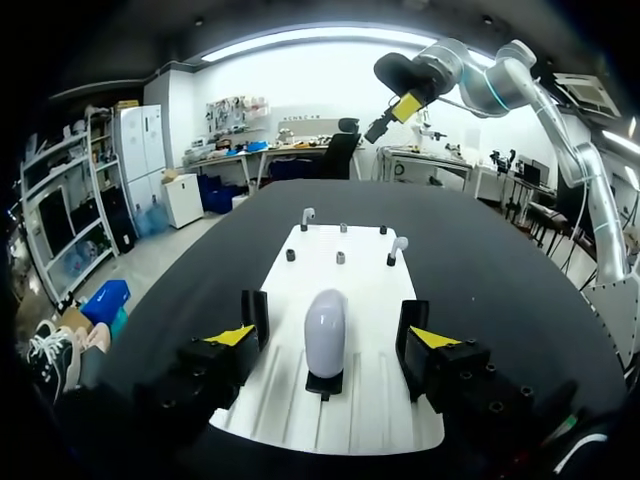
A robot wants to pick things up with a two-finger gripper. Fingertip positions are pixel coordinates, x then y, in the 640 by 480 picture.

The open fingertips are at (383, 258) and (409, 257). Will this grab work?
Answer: Yes

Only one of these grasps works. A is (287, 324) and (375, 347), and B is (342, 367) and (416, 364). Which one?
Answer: A

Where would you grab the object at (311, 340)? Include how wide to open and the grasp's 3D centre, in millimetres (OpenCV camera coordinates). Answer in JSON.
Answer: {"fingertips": [[291, 342], [362, 347]], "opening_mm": 46, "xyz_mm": [-5, 60, 124]}

